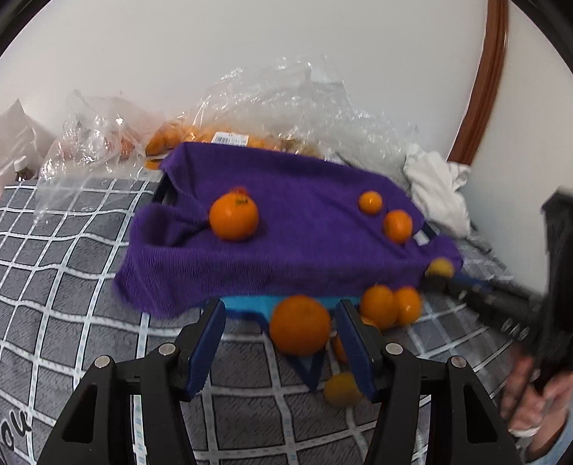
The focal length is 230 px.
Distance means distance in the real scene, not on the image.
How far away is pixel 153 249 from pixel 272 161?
0.730ft

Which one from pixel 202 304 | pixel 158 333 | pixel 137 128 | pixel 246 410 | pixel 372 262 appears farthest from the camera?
pixel 137 128

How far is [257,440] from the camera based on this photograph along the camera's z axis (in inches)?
3.37

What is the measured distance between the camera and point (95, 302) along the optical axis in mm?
116

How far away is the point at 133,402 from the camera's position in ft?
0.268

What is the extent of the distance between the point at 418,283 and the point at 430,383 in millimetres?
172

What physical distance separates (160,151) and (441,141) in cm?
70.8

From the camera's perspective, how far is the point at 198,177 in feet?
0.872

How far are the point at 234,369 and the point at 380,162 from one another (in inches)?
18.25

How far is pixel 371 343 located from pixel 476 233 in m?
0.577

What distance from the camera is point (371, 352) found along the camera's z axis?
0.071m

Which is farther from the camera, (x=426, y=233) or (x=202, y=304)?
(x=426, y=233)

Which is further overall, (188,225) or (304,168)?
(304,168)

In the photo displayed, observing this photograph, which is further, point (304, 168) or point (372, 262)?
point (304, 168)

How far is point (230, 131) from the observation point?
35.0 cm

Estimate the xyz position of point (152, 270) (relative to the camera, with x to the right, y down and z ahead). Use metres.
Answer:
(-0.083, 0.023, 0.125)

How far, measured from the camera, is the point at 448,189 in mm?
336

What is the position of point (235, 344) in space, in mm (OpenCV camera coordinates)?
(-32, 71, 133)

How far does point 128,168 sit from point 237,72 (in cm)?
24.6

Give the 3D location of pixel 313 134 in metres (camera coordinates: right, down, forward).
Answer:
(0.049, -0.179, 0.395)

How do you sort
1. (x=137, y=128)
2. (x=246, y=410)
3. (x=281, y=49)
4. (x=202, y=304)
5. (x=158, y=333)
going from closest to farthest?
(x=246, y=410), (x=158, y=333), (x=202, y=304), (x=137, y=128), (x=281, y=49)

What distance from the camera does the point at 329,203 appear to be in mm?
298

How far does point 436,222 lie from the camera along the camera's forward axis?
34.6 cm
